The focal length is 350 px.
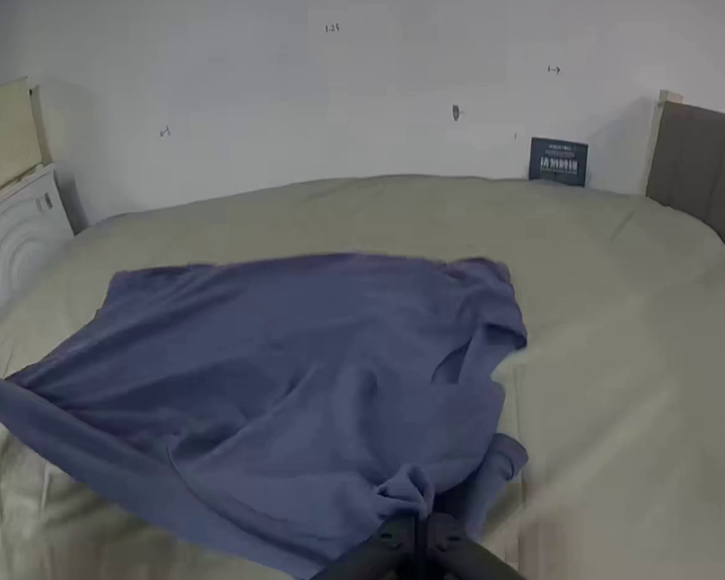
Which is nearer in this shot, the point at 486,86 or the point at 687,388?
the point at 687,388

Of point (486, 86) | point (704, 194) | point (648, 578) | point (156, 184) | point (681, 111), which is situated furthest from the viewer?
point (156, 184)

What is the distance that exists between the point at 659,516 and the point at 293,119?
1193 mm

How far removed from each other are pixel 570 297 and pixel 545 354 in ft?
0.376

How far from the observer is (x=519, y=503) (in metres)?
0.190

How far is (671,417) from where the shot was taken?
0.210 metres

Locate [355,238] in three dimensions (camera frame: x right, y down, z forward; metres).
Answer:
(-0.013, -0.085, 0.589)

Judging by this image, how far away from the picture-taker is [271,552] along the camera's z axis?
156 mm

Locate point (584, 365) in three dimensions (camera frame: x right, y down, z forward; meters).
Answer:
(0.206, 0.064, 0.280)

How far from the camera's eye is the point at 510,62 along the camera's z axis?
2.674ft

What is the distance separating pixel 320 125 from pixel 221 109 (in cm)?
34.9

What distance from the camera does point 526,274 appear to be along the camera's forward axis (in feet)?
1.403

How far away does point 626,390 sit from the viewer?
0.246 meters

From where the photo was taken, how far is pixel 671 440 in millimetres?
193

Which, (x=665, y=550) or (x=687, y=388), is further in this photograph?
(x=687, y=388)

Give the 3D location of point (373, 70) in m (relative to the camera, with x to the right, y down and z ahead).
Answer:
(0.003, -0.636, 0.913)

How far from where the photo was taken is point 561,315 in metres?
0.346

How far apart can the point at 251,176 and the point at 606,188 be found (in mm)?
1133

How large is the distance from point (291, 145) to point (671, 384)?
1120mm

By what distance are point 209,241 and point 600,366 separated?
0.722 metres

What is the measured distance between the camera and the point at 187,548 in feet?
0.574

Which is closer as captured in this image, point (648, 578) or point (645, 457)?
point (648, 578)

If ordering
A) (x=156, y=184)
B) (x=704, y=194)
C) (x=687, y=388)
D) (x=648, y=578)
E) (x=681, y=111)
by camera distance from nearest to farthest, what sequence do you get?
1. (x=648, y=578)
2. (x=687, y=388)
3. (x=704, y=194)
4. (x=681, y=111)
5. (x=156, y=184)
